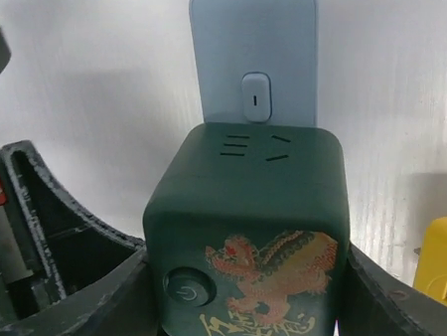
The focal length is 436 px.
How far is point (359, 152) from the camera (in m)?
0.21
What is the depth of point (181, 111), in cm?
23.1
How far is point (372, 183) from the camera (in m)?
0.21
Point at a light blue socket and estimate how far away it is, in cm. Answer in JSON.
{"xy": [253, 56], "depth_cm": 14.0}
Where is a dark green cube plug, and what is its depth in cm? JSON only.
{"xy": [248, 206], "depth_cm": 10.8}
